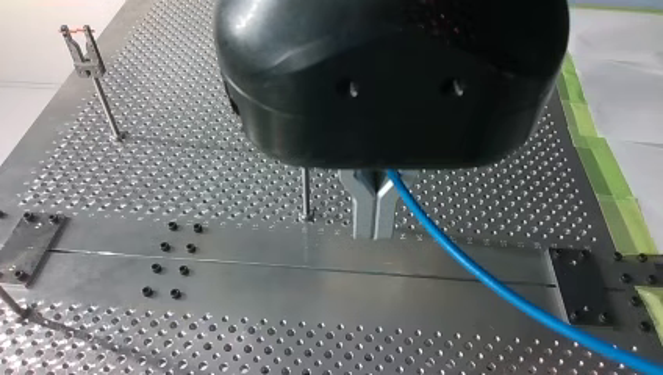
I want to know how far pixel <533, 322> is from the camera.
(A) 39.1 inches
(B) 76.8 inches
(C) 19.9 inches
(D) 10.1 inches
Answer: C
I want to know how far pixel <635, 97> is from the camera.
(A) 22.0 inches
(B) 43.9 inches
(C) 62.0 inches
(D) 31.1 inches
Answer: D
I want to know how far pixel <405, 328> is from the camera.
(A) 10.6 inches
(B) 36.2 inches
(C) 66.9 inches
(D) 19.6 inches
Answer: D
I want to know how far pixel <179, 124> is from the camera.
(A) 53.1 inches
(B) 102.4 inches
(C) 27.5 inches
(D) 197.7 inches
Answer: C
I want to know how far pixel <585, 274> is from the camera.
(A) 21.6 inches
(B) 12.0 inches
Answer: A
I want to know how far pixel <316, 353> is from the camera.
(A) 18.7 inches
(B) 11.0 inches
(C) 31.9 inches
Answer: A
